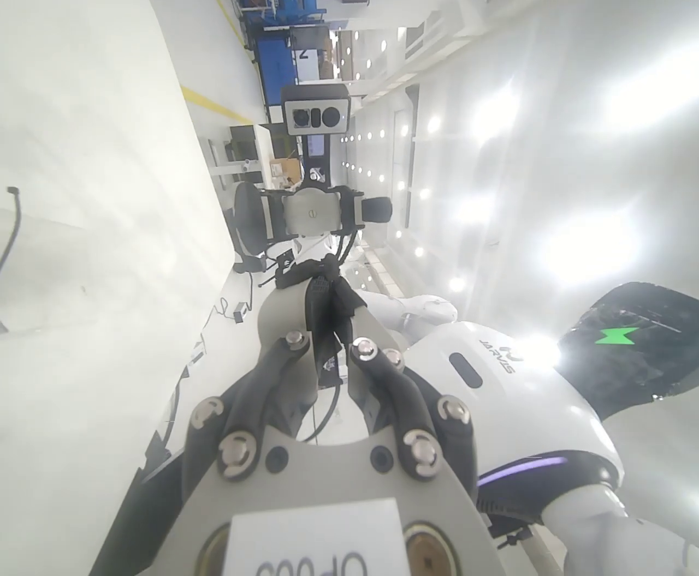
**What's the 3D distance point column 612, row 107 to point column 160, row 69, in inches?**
Looks like 168.2 in.

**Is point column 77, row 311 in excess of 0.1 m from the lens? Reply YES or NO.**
YES

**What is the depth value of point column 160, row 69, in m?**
I'd say 0.495 m.

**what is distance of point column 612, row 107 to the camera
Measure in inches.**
It's about 104.1 in away.

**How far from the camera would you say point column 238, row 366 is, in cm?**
The camera is 239.4 cm from point column 238, row 366.

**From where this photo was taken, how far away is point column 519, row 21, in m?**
It's about 3.351 m away.

